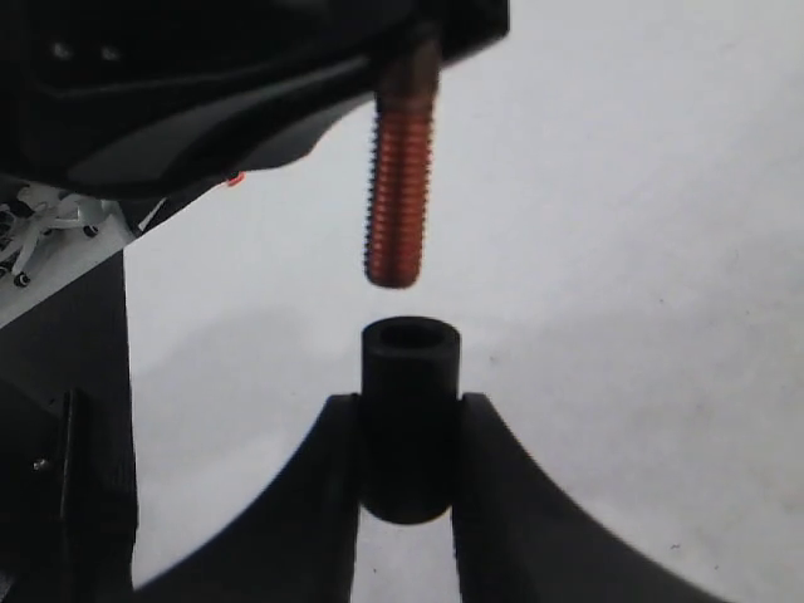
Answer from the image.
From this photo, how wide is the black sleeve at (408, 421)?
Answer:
1.7 centimeters.
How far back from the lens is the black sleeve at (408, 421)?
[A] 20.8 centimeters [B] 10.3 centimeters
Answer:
[B]
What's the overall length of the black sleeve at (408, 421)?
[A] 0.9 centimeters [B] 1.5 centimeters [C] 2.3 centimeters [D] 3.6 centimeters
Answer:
[D]
